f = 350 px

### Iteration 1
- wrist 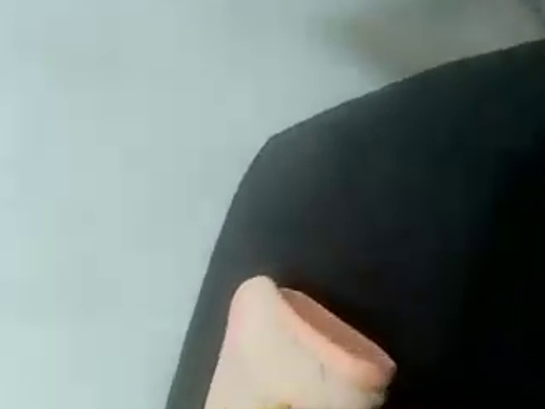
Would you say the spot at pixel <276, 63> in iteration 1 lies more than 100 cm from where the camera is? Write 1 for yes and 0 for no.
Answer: 0

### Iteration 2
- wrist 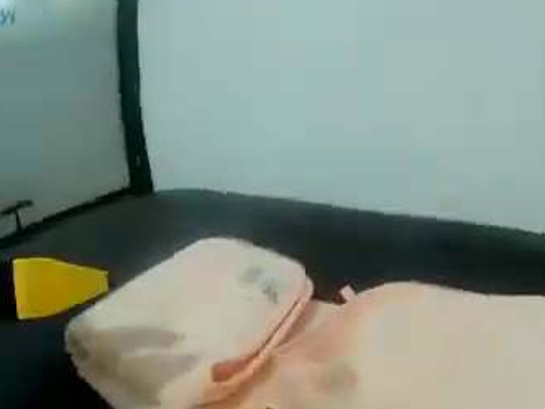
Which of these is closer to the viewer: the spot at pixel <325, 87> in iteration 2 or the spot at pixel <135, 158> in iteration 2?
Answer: the spot at pixel <325, 87> in iteration 2
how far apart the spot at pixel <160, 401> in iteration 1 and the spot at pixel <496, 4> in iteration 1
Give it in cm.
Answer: 108.5 cm
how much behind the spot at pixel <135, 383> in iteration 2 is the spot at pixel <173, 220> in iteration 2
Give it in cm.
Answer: 38.9 cm
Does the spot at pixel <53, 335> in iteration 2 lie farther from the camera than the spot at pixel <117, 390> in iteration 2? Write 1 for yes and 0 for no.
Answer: 1
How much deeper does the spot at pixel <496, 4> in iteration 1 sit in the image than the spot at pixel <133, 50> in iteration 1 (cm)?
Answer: 21.3 cm
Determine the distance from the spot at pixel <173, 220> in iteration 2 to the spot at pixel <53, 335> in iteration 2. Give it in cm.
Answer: 33.1 cm
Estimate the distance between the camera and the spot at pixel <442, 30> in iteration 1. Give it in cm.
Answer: 56.3 cm
